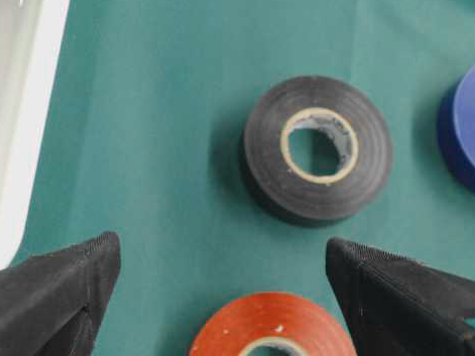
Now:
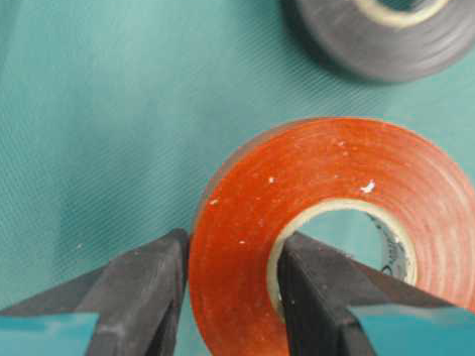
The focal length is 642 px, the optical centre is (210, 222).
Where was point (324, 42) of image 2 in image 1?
[277, 203]
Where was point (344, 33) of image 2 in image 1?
[290, 194]
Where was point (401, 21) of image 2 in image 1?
[329, 178]
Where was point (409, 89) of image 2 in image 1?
[349, 224]
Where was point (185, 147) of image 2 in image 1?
[196, 291]
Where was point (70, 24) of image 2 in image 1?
[105, 221]
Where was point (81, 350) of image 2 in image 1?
on the gripper
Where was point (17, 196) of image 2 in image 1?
hidden
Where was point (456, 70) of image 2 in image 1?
[380, 205]
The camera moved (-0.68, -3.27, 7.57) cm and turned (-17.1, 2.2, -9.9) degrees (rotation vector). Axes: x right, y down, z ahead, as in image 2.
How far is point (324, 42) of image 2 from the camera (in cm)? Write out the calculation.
In image 1: (277, 203)
Lens distortion: small
Without the rotation = (277, 203) rotated by (17.1, -2.2, 9.9) degrees = (275, 16)
Disparity in x = 275 − 324 = -49 px
Pixels from centre = 275 − 210 = 65 px
Depth = (focal length × move right − pixels from centre × move ahead) / disparity = (642 × (-0.68) − 65 × 7.57) / (-49) = (-436.56 − 492.05) / (-49) = -928.61 / (-49) = 19.0 cm
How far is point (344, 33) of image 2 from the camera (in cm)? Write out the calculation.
In image 1: (290, 194)
Lens distortion: small
Without the rotation = (290, 194) rotated by (17.1, -2.2, 9.9) degrees = (290, 8)
Disparity in x = 290 − 344 = -54 px
Pixels from centre = 290 − 210 = 80 px
Depth = (focal length × move right − pixels from centre × move ahead) / disparity = (642 × (-0.68) − 80 × 7.57) / (-54) = (-436.56 − 605.6) / (-54) = -1042.16 / (-54) = 19.3 cm
